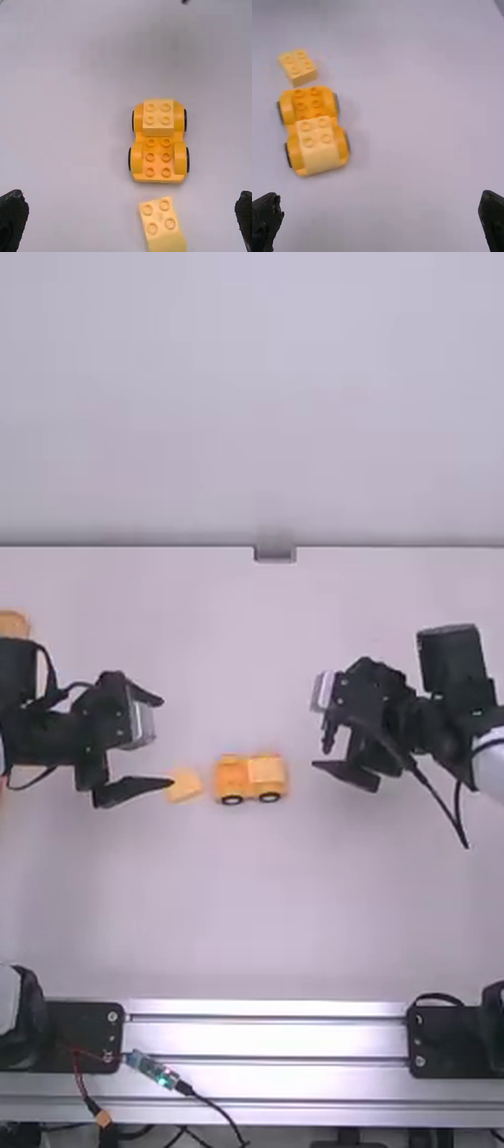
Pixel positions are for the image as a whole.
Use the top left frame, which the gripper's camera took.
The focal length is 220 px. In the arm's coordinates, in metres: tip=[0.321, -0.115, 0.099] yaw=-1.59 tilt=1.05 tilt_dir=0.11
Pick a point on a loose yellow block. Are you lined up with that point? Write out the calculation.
Loose yellow block: pixel (162, 225)
Going straight down, the gripper lands at: (159, 235)
Gap right in the image ≈ 0.003 m
Gap up in the image ≈ 0.007 m
Image right, in the arm's axes = (cos(yaw), sin(yaw)) = (cos(-1.59), sin(-1.59)) = (-0.019, -1.000)
Image up, in the arm's axes = (-sin(yaw), cos(yaw)) = (1.000, -0.019)
Move = gap right · image right + gap up · image up = 0.003 · (-0.019, -1.000) + 0.007 · (1.000, -0.019) = (0.007, -0.003) m
New position = tip + move = (0.321, -0.115) + (0.007, -0.003) = (0.328, -0.118) m
Distance to move = √(0.007² + (-0.003)²) = 0.008 m
Lined up (within 0.02 m)? 0.008 < 0.02, so yes
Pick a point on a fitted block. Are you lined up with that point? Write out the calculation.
Fitted block: pixel (158, 117)
Going straight down, the gripper lands at: (159, 235)
Gap right in the image ≈ 0.009 m
Gap up in the image ≈ 0.107 m
Image right, in the arm's axes = (cos(yaw), sin(yaw)) = (cos(-1.59), sin(-1.59)) = (-0.019, -1.000)
Image up, in the arm's axes = (-sin(yaw), cos(yaw)) = (1.000, -0.019)
Move = gap right · image right + gap up · image up = 0.009 · (-0.019, -1.000) + 0.107 · (1.000, -0.019) = (0.107, -0.011) m
New position = tip + move = (0.321, -0.115) + (0.107, -0.011) = (0.428, -0.126) m
Distance to move = √(0.107² + (-0.011)²) = 0.108 m
Lined up (within 0.02 m)? 0.108 ≥ 0.02, so no
